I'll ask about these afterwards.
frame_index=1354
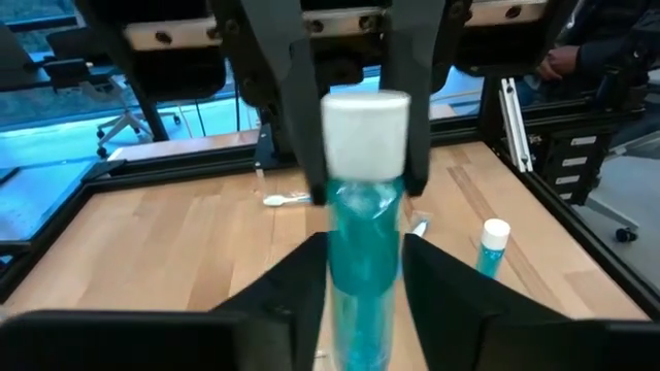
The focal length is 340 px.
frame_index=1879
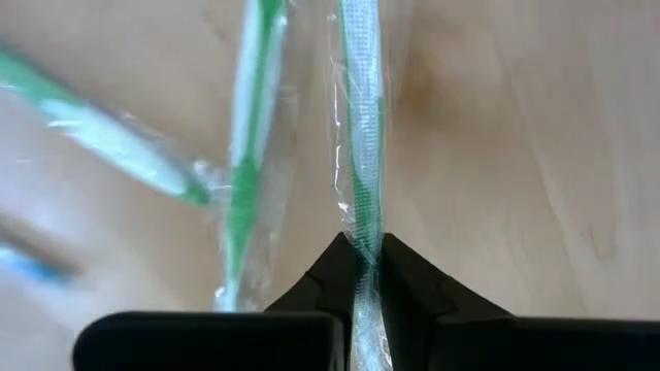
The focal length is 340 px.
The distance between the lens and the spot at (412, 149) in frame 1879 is 124 mm.
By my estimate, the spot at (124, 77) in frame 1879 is 129 mm from the camera.
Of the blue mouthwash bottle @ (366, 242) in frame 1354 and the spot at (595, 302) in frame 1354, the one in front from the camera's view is the blue mouthwash bottle @ (366, 242) in frame 1354.
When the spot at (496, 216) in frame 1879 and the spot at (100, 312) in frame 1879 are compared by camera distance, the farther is the spot at (100, 312) in frame 1879.
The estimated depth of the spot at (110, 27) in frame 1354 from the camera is 125 mm.
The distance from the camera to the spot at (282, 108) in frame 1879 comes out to 125 mm.
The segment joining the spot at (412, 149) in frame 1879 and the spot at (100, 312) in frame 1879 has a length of 205 mm.
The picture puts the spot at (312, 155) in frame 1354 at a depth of 93 mm.
